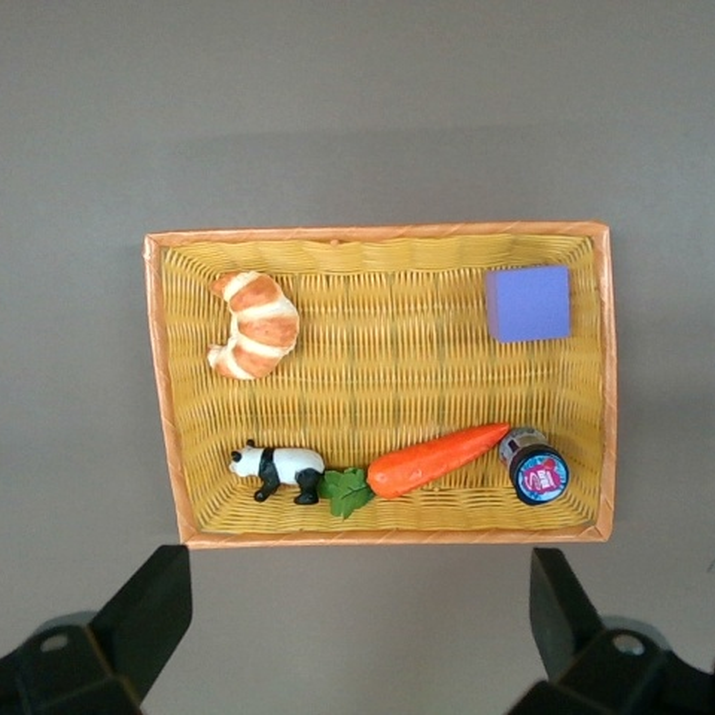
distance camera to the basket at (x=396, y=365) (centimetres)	55.8
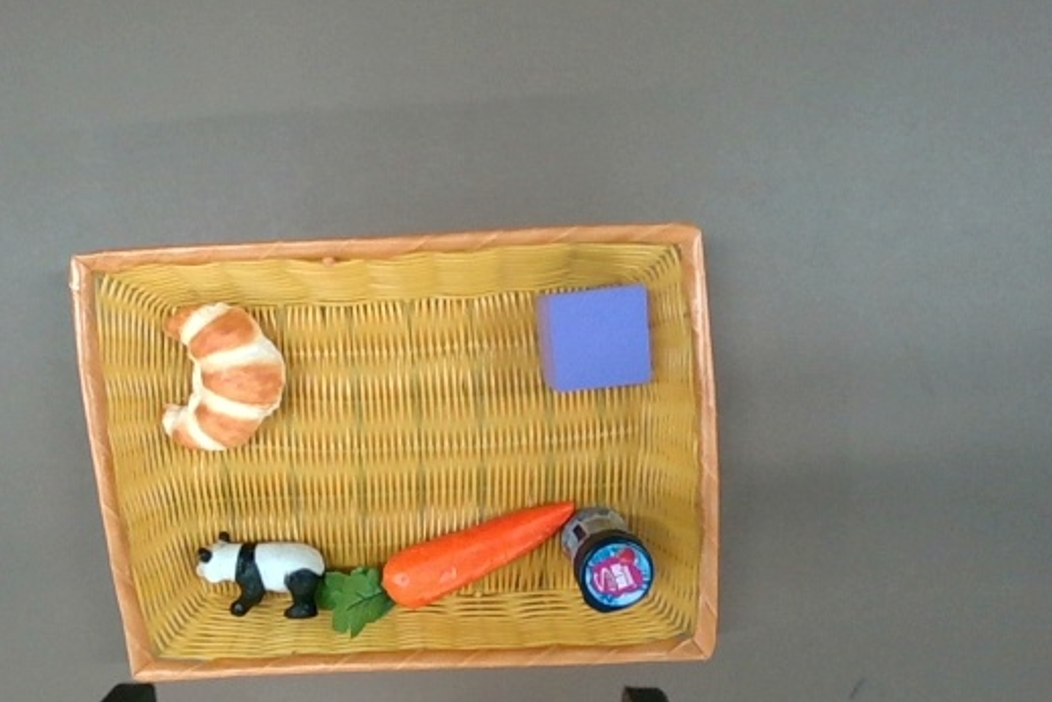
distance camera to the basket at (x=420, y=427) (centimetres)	55.9
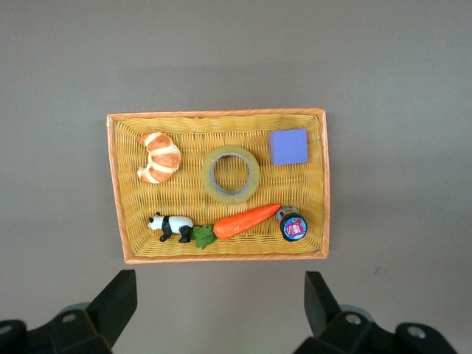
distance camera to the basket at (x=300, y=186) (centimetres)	58.5
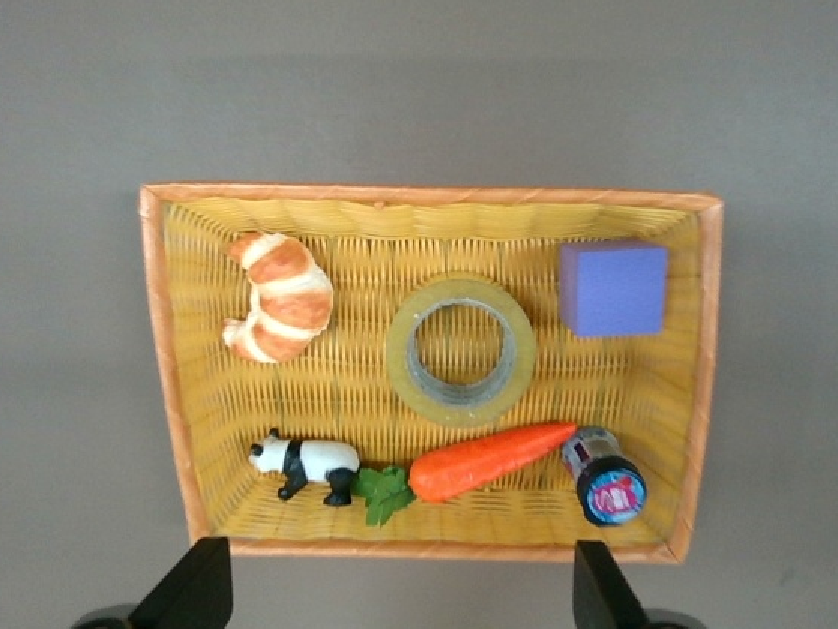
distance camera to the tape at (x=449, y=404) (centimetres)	44.2
